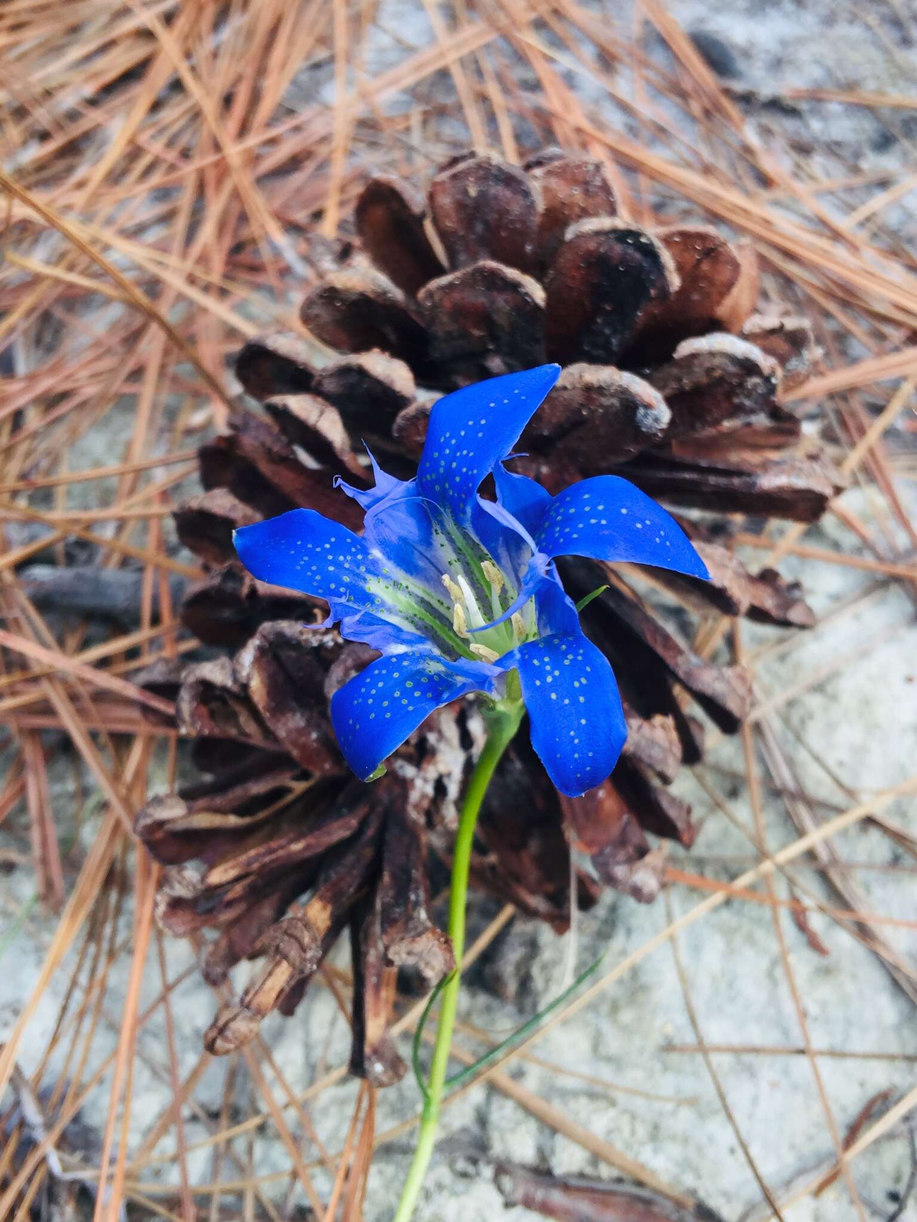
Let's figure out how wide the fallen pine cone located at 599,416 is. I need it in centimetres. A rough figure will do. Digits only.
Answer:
8
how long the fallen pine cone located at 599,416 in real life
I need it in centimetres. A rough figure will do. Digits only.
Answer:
12
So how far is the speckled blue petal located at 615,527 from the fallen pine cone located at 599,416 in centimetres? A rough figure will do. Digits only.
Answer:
3
